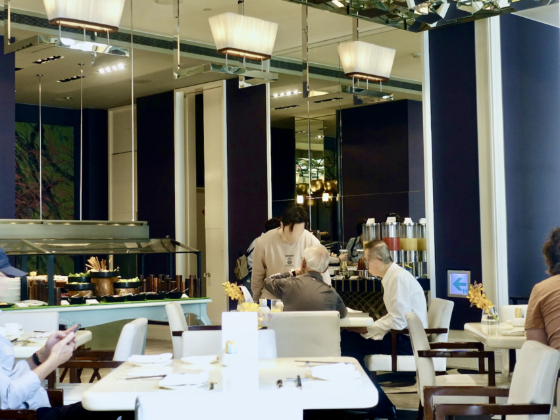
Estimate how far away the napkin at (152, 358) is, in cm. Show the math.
Edge pixels: (127, 360), (172, 357)
Real size ~ 18.4 cm
Size in pixels = sqrt((172 - 127)**2 + (360 - 357)**2) = 45 px
Focal length ~ 960 px
Distance from the camera = focal length * real size / size in pixels = 960 * 18.4 / 45 = 392.5 cm
